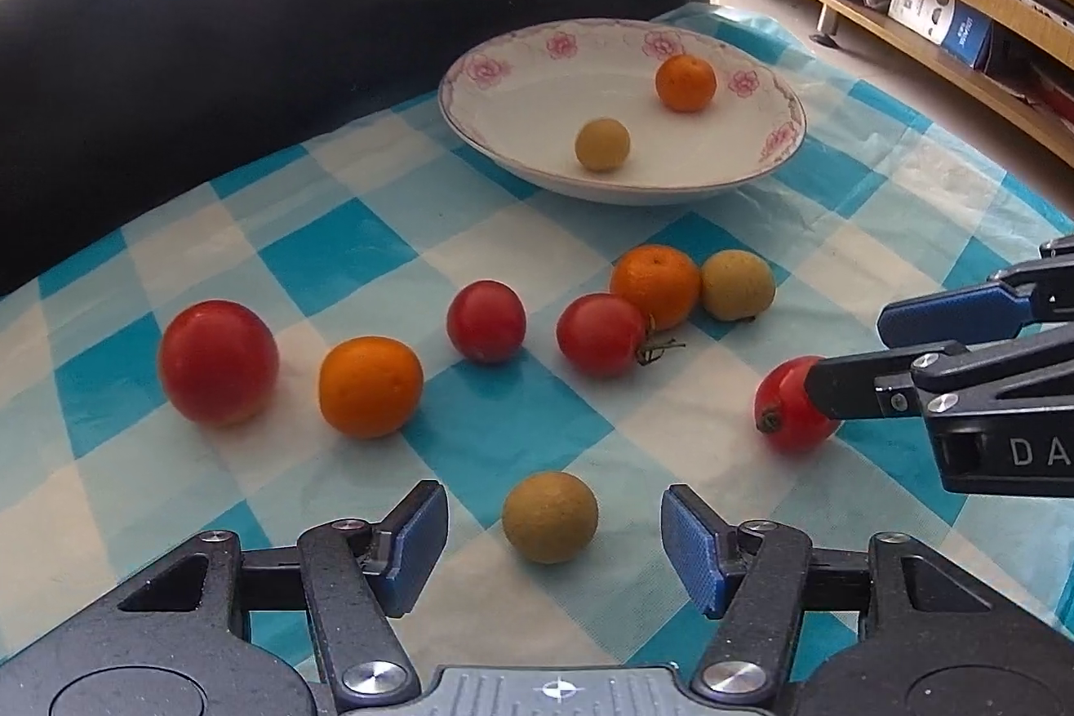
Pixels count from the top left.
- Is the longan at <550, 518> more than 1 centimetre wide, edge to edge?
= yes
